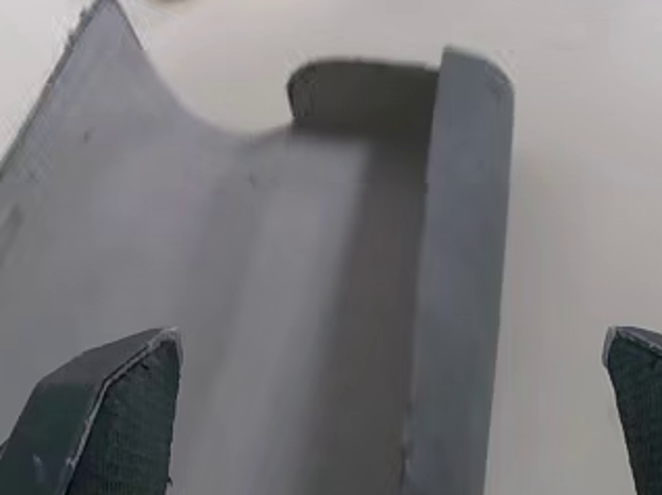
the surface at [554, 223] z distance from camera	18.7 cm.
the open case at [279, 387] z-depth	16.8 cm.
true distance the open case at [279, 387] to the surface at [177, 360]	6.6 cm.
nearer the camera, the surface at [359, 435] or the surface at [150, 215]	The surface at [359, 435].
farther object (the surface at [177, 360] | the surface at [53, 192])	The surface at [53, 192].
